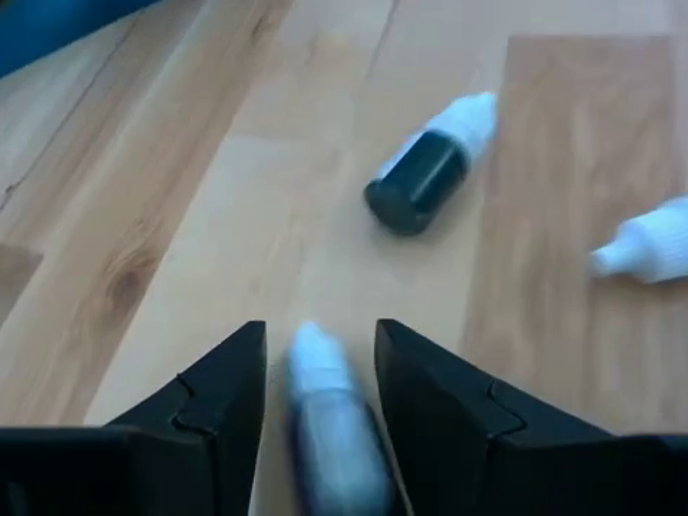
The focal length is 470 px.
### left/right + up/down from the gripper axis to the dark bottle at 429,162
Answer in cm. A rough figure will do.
right: 3 cm / up: 4 cm

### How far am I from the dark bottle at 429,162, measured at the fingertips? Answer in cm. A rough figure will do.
5 cm

